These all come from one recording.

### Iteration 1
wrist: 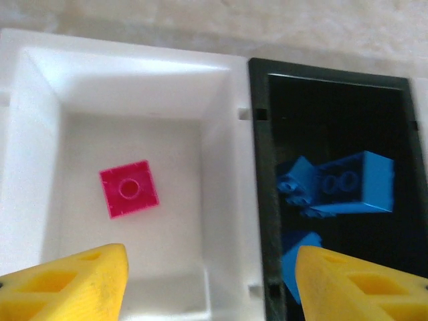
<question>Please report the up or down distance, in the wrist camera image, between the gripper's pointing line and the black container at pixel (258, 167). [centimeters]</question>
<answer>Up: 1 cm</answer>

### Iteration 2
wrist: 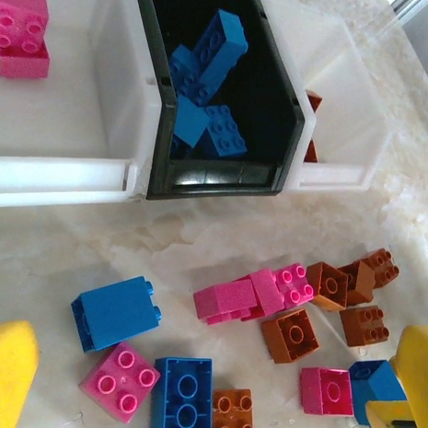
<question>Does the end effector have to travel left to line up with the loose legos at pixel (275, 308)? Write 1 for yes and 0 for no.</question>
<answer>0</answer>
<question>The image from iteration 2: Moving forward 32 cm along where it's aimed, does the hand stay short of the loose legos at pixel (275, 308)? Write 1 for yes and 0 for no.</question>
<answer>0</answer>

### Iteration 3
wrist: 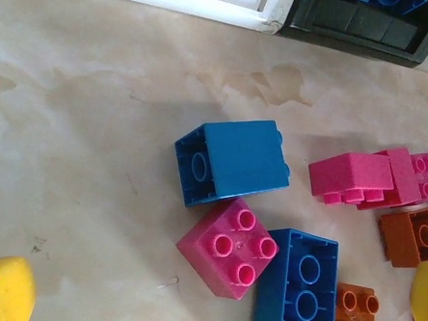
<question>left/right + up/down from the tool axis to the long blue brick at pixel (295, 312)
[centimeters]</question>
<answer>Right: 3 cm / down: 7 cm</answer>
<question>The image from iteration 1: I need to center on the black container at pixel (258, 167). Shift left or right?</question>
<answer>Right</answer>
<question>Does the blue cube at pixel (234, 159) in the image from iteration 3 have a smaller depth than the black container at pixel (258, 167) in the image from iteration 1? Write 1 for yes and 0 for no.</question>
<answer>0</answer>
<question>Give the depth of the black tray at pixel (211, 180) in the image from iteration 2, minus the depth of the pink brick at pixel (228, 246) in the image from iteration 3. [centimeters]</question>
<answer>11 cm</answer>
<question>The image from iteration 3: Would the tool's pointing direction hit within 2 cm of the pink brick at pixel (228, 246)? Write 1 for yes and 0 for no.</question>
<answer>0</answer>
